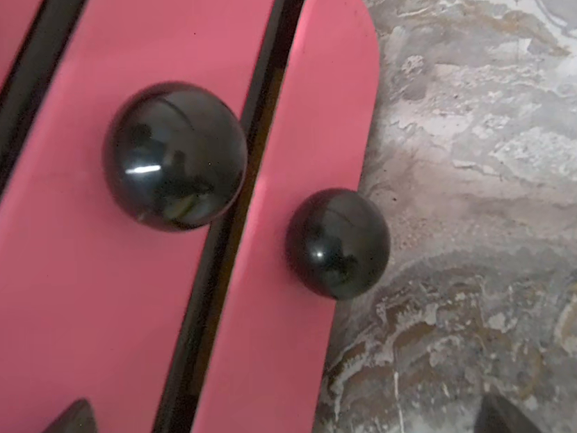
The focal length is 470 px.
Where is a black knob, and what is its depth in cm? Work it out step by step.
Position in the image: (177, 153)
Endpoints: (105, 156), (247, 156)
Apparent size = 247 − 105 = 142 px
Physical size ≈ 2.9 cm
Distance from the camera = focal length × physical size ÷ apparent size = 470 × 2.9 ÷ 142 = 9.6 cm
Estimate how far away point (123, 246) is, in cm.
10.2
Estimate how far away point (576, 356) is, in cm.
12.3
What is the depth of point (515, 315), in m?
0.136
